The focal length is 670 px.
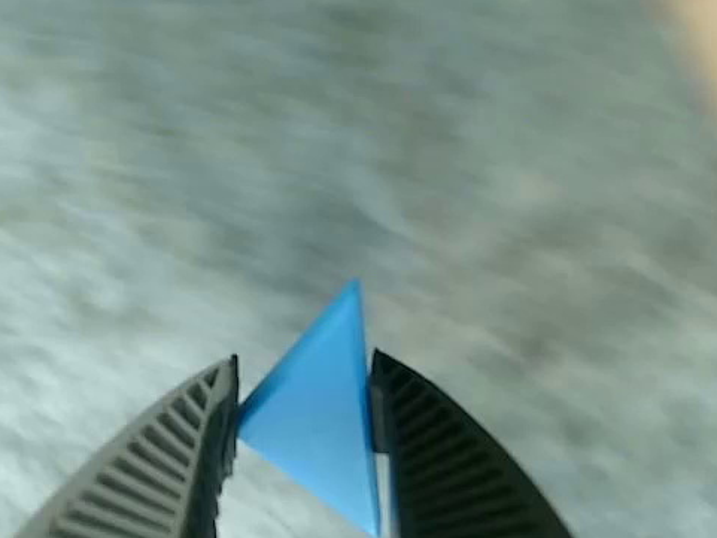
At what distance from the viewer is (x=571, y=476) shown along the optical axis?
0.18 m

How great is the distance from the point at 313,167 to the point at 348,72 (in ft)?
0.06

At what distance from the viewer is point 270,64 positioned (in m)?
0.11

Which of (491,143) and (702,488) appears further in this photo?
(702,488)

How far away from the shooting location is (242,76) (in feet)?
0.36

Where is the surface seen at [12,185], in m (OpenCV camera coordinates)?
(-0.060, -0.014, 0.114)

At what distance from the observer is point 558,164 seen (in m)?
0.13

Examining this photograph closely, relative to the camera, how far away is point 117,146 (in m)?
0.11

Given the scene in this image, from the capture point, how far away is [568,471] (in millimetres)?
184

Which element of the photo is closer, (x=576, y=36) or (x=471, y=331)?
(x=576, y=36)

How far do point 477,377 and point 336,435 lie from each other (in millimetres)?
51

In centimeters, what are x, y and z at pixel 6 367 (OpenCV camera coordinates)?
(-7.3, 2.0, 13.7)

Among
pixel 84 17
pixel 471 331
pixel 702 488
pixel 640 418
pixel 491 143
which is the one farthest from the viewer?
pixel 702 488

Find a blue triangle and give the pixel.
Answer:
(321, 413)

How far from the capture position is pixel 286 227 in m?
0.13

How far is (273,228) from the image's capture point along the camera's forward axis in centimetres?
12.7

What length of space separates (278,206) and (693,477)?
14.7 centimetres

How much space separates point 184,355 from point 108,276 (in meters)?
0.03
